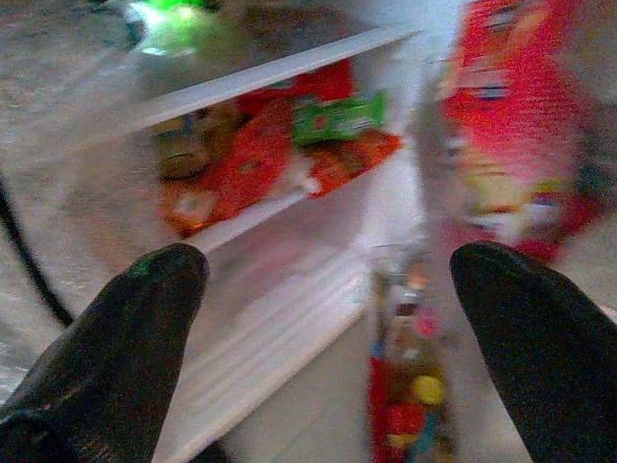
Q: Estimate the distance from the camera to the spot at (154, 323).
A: The depth is 0.073 metres.
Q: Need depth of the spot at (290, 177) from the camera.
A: About 0.571 metres from the camera.
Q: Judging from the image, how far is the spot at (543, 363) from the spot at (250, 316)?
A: Roughly 0.698 metres.
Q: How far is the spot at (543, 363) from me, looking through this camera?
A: 0.072 metres.
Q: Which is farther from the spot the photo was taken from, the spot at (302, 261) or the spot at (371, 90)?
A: The spot at (302, 261) lies farther out.
